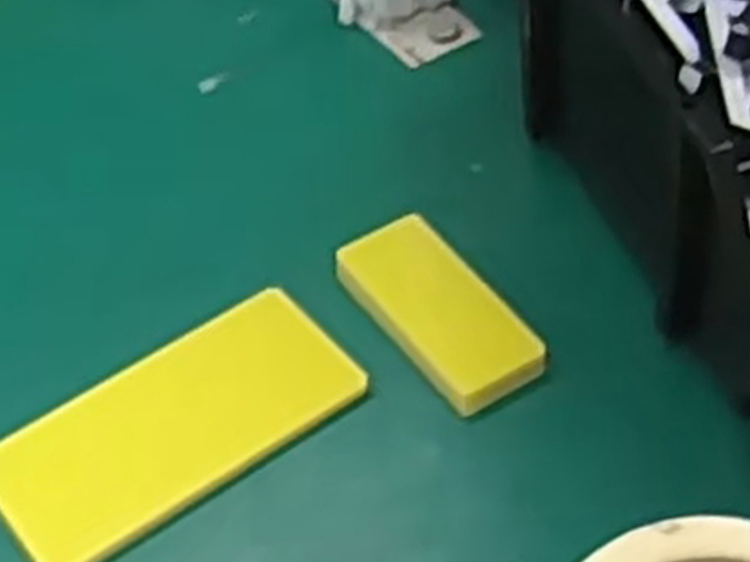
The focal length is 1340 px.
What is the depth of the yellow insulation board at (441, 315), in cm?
54.4
